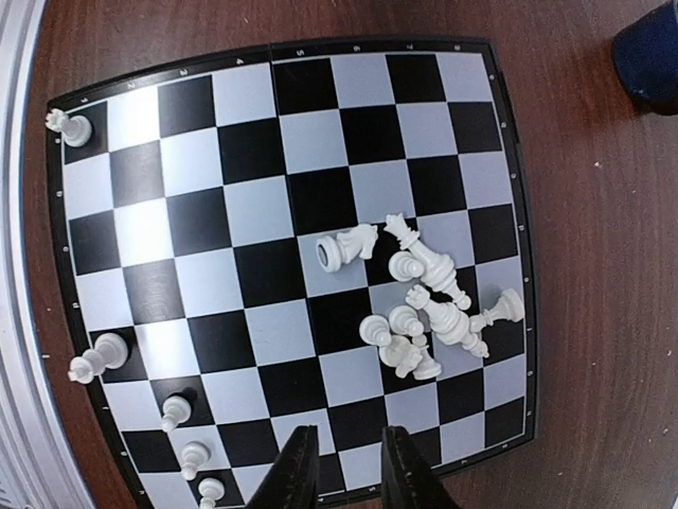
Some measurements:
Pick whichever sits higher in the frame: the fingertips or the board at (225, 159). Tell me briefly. The board at (225, 159) is higher in the frame.
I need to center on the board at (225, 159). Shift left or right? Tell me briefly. left
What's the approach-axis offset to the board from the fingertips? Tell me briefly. I'd say 11.3 centimetres.
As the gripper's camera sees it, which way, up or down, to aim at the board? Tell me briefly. Head up to aim at the board.
